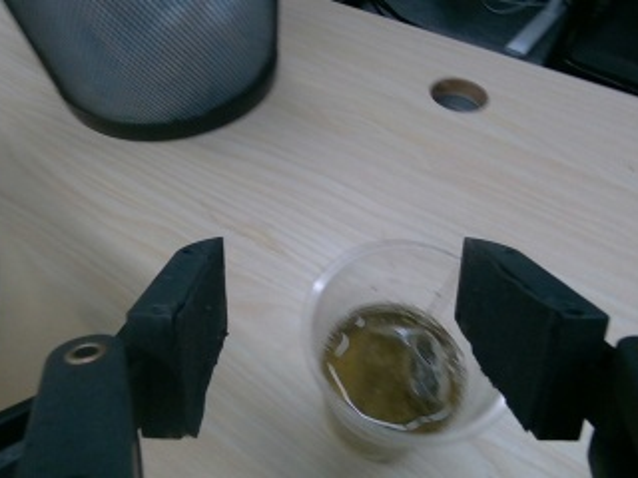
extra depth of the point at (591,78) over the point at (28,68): 44.4 cm.
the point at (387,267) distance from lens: 26.5 cm.
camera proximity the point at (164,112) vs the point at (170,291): The point at (170,291).
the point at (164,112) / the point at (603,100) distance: 36.2 cm.
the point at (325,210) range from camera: 29.3 cm.
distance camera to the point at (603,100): 37.6 cm.
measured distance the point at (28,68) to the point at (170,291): 41.9 cm.
